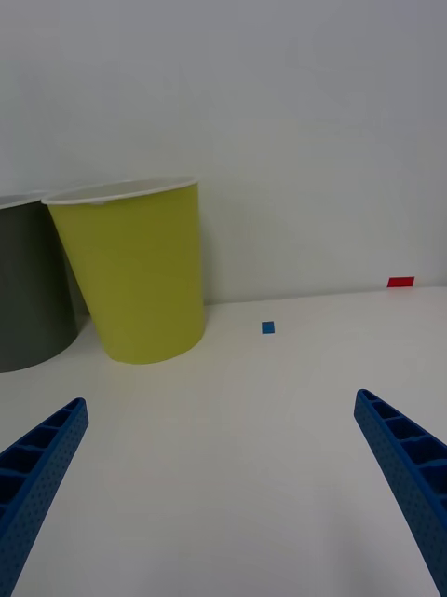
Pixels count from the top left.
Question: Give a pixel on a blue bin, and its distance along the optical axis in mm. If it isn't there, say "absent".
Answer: absent

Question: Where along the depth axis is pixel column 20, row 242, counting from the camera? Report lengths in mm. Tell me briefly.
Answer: Looks like 505 mm.

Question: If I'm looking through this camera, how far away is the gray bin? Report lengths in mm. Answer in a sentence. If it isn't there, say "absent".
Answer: The gray bin sits about 530 mm away.

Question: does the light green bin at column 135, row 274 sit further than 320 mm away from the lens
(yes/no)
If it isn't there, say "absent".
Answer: yes

